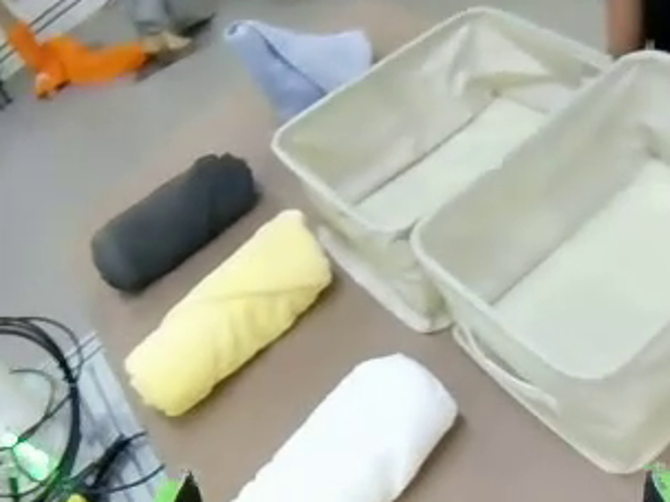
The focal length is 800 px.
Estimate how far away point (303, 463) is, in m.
0.586
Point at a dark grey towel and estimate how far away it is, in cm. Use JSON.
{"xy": [203, 201], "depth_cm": 88.2}
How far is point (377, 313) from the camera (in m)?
0.760
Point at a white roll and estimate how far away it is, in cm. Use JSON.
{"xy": [360, 448], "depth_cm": 58.8}
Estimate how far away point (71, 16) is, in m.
3.973
